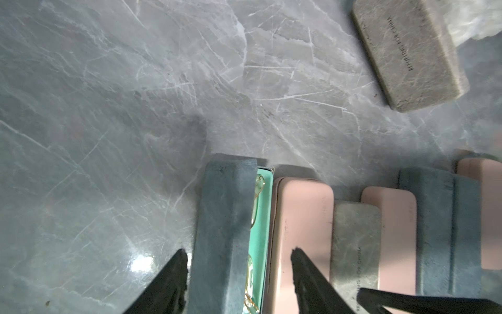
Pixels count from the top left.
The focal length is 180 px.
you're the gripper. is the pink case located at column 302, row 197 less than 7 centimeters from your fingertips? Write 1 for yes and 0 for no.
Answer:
0
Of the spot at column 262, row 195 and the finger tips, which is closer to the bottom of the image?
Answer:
the finger tips
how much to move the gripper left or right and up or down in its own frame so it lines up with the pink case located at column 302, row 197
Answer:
6.4 centimeters to the right, 3.4 centimeters down
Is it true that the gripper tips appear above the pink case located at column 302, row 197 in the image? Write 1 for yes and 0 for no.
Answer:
0
